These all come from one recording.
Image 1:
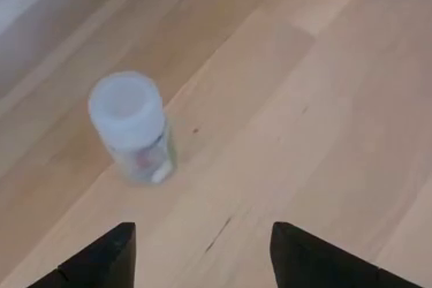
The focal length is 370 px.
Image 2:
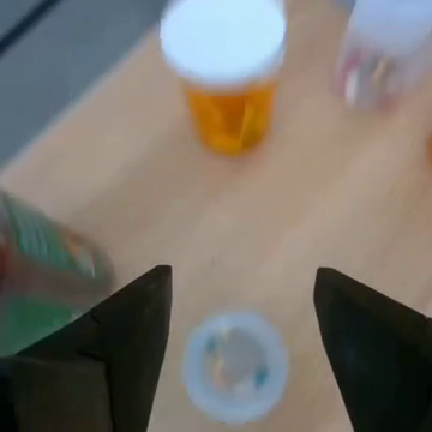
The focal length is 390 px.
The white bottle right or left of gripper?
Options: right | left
right
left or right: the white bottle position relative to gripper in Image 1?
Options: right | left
left
